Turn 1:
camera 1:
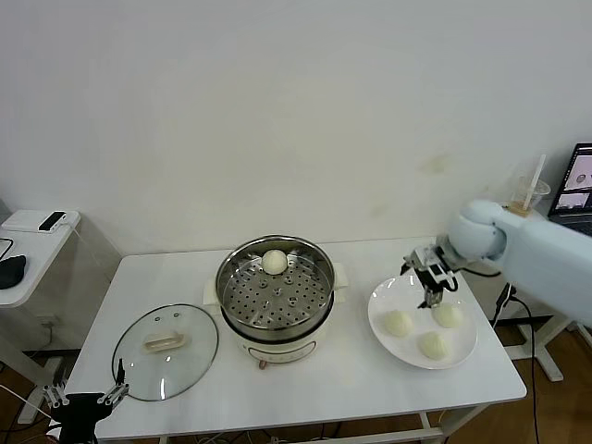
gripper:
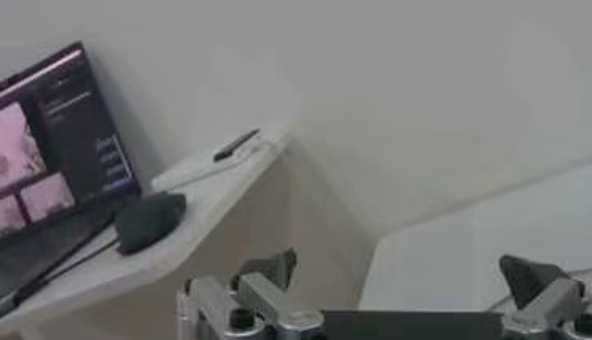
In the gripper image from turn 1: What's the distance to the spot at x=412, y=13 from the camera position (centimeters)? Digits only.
66.9
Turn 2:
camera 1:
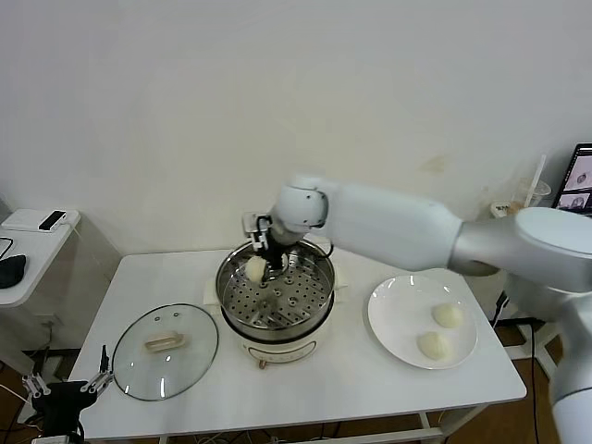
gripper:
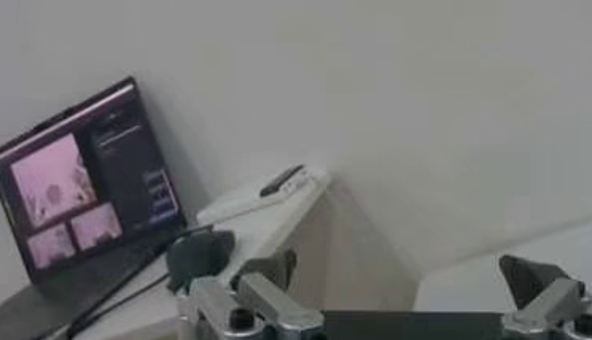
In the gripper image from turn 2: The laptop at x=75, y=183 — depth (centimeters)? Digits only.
94.2
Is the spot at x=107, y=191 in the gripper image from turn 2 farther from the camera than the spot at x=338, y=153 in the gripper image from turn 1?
Yes
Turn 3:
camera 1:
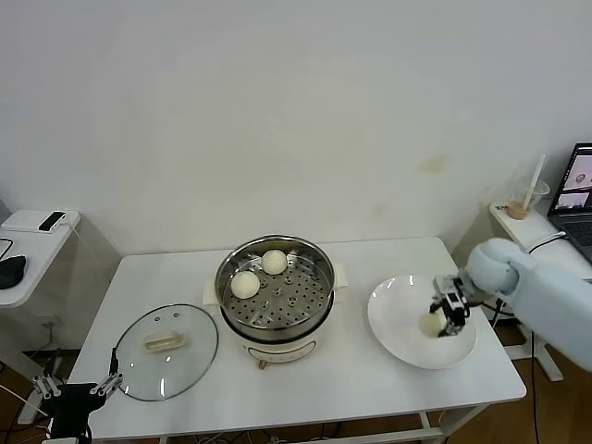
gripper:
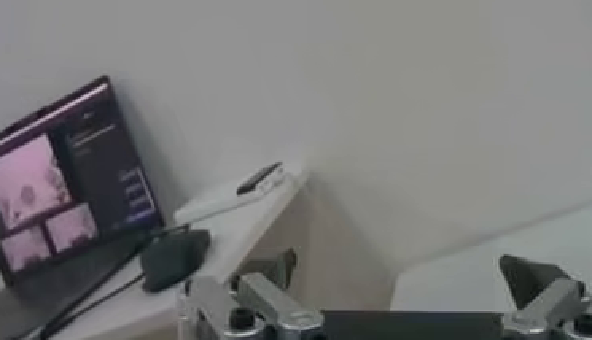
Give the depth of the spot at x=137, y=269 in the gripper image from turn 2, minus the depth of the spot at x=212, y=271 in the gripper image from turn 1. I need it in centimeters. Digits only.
-21.2
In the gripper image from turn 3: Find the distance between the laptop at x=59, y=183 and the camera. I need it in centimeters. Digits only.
92.8
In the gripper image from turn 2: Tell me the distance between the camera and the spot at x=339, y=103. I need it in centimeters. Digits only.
75.0
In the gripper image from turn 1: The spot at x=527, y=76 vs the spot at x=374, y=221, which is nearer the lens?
spot at x=527, y=76
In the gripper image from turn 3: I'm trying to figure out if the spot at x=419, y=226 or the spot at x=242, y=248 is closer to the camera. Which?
spot at x=242, y=248
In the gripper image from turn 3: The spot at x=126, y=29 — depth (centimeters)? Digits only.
82.3
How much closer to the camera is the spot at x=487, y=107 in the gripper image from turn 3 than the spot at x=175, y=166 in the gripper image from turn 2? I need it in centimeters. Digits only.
21.5
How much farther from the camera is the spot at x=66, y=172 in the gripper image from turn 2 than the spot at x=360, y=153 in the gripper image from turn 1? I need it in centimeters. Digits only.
17.6
